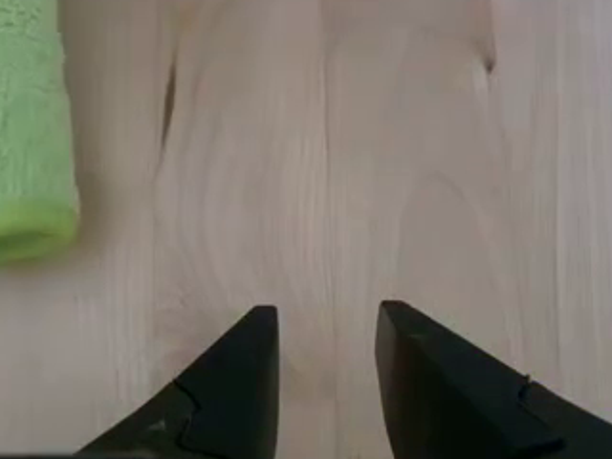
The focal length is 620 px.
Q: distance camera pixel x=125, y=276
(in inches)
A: 6.0 inches.
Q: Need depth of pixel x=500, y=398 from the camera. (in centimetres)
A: 7.2 centimetres.
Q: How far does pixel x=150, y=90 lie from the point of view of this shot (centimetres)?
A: 16.4 centimetres.
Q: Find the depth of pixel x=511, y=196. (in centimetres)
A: 16.5 centimetres.
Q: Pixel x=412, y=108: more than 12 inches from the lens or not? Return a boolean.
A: False
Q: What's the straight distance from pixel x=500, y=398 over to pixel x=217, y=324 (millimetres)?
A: 92 millimetres.
